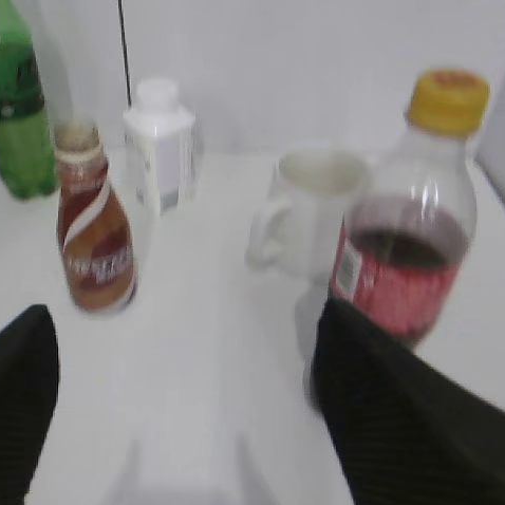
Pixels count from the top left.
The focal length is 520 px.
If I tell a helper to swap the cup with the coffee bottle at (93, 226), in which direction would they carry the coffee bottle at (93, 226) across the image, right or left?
Right.
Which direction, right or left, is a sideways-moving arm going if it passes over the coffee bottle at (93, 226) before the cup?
Right.
